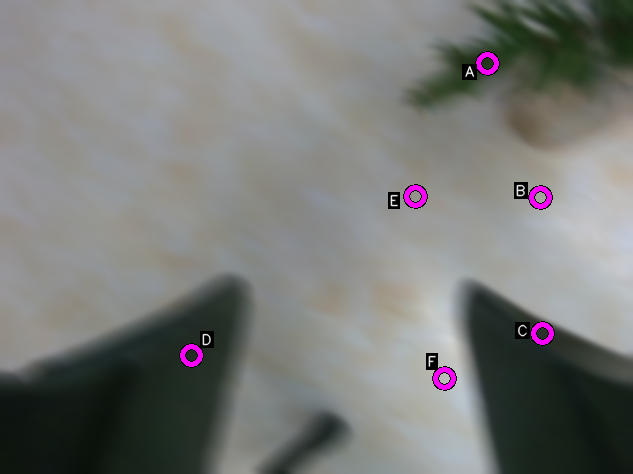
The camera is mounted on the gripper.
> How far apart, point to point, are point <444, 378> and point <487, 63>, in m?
0.251 metres
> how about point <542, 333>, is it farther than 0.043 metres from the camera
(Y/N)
Y
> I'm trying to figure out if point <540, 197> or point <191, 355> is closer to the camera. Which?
Point <191, 355>
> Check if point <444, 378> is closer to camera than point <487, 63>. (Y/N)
N
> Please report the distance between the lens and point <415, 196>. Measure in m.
0.320 metres
